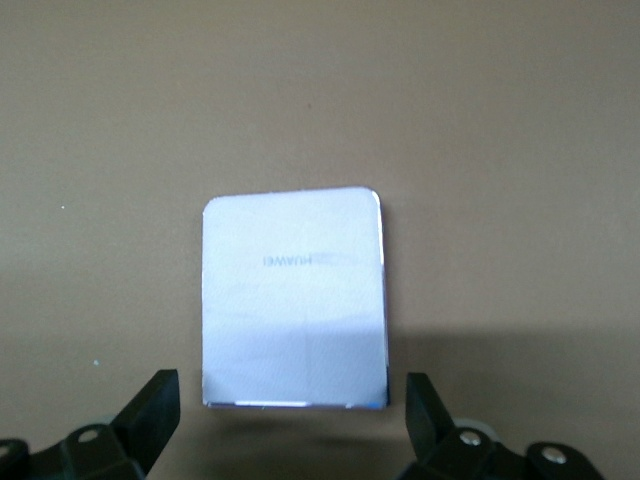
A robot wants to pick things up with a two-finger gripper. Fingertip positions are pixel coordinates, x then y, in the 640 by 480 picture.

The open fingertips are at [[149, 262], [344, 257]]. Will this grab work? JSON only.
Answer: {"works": false, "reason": "finger_hits_object"}

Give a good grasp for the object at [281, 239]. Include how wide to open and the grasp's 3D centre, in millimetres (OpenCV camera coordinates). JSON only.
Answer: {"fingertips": [[195, 300], [400, 291]], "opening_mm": 90, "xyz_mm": [-12, 24, 168]}

